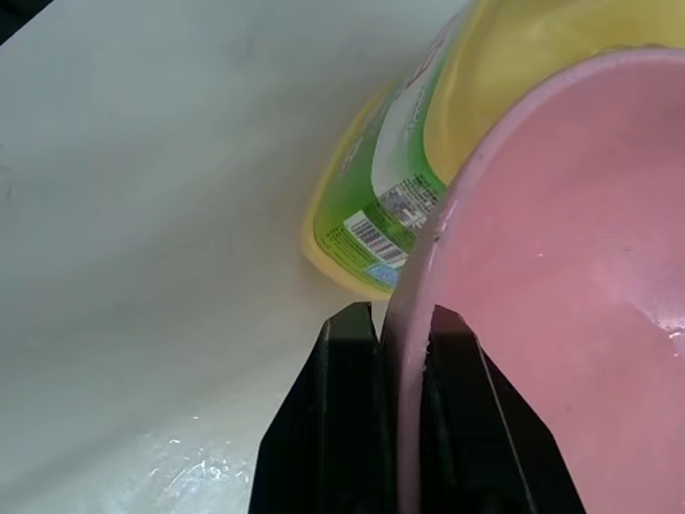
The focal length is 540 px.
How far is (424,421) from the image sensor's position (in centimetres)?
6.6

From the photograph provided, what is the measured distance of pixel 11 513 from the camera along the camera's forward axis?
22.7 cm

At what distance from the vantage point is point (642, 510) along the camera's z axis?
134 millimetres

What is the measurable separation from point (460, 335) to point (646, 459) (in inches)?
3.94

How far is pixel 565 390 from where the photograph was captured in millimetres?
133

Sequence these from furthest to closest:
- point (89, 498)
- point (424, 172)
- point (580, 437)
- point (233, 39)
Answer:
point (233, 39)
point (89, 498)
point (424, 172)
point (580, 437)

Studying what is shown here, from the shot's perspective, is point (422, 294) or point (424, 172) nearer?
point (422, 294)

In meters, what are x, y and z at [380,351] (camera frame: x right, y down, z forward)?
(0.005, 0.013, 0.074)

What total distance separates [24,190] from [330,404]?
9.83 inches

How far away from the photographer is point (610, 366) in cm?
13.7

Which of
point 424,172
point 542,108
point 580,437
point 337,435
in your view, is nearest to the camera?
point 337,435

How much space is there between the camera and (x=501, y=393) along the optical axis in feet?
0.22

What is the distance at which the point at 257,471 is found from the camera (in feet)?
0.20

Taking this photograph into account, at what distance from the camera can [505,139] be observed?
0.252ft

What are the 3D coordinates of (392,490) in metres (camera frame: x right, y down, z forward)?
(0.006, 0.027, 0.061)

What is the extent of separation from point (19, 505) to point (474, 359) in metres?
0.24

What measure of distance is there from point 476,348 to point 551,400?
74 millimetres

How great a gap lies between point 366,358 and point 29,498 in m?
0.23

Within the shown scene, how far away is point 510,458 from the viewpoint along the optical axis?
59 millimetres

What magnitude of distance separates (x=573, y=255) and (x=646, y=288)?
0.03 meters

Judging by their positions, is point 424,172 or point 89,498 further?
point 89,498

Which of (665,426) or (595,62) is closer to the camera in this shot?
(595,62)

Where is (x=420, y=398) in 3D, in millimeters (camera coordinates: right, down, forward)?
(10, 18, 69)
